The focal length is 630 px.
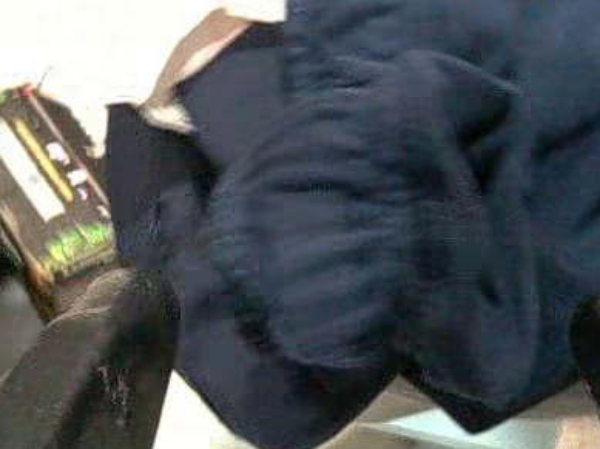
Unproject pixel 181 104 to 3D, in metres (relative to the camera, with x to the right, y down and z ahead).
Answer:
(-0.037, -0.037, 0.199)

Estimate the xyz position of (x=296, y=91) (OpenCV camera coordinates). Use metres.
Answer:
(-0.001, -0.033, 0.158)

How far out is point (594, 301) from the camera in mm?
95

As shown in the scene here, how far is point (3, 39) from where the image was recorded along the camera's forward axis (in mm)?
841

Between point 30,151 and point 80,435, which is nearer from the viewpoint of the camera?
point 80,435

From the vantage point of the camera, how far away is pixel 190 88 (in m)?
0.20

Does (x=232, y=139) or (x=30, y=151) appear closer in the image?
(x=232, y=139)

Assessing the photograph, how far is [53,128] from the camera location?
2.048 feet

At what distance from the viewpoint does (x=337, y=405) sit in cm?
16.6

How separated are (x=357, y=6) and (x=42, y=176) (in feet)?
1.70

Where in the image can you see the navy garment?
(488, 162)

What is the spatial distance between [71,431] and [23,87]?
2.128 feet

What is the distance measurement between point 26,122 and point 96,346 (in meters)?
0.61

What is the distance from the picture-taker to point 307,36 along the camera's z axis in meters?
0.16

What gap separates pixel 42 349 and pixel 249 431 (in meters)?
0.11

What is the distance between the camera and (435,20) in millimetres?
148

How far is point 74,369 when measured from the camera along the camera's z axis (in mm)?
65
